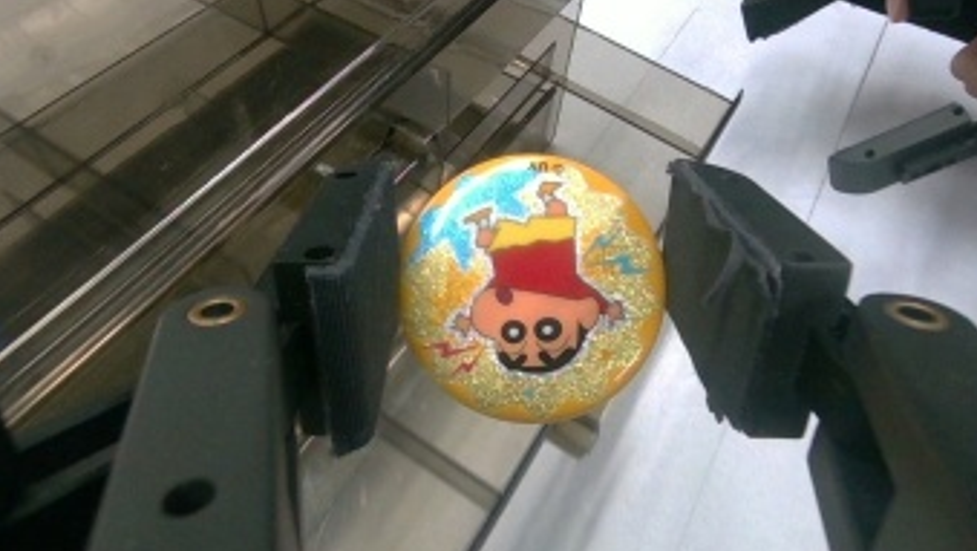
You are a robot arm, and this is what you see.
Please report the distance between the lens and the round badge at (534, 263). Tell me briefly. Somewhere near 9.4 cm.
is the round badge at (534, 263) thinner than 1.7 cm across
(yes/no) No
